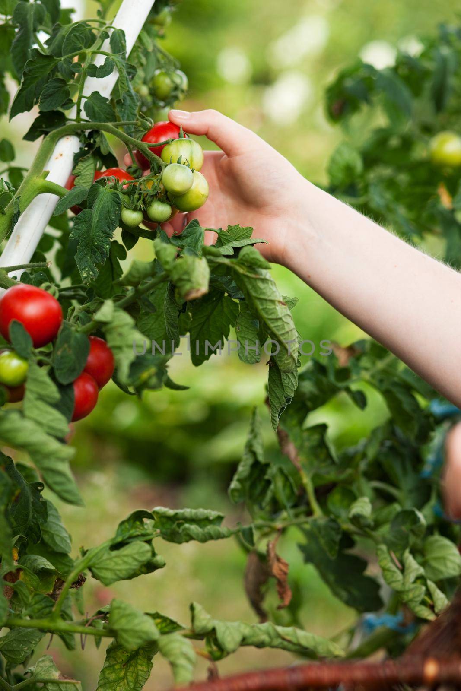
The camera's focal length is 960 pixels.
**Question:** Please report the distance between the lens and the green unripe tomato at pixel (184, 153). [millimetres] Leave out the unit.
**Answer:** 861

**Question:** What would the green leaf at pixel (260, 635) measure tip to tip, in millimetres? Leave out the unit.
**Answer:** 132

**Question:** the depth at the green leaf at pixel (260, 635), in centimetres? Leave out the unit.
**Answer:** 82.2

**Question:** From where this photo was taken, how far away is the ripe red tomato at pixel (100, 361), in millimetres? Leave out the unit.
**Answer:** 791

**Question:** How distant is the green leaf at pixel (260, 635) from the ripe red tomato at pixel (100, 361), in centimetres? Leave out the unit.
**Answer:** 27.3

